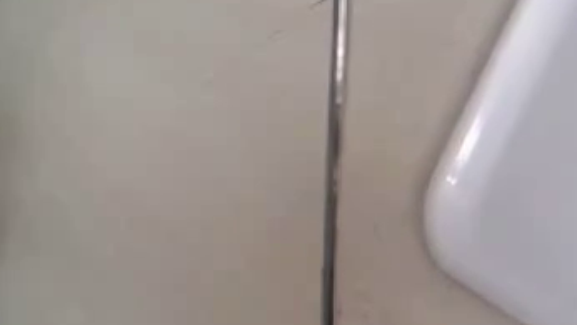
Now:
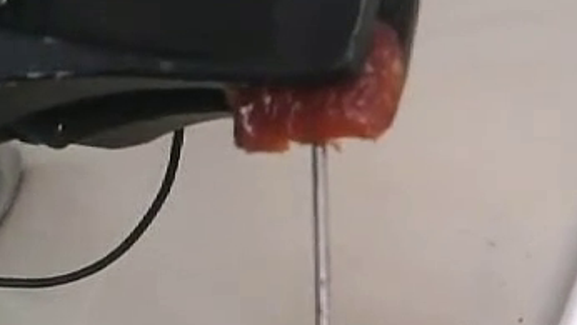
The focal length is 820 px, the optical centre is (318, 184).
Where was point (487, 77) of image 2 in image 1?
out of view
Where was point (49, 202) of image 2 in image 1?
out of view
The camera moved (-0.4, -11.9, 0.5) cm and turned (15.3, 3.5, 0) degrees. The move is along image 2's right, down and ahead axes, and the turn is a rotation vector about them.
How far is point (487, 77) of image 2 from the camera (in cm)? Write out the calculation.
Same point in image 1: out of view, so can't triangulate
Depth ~ 45.3 cm
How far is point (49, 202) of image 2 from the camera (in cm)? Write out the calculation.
Same point in image 1: out of view, so can't triangulate
Depth ~ 104.2 cm
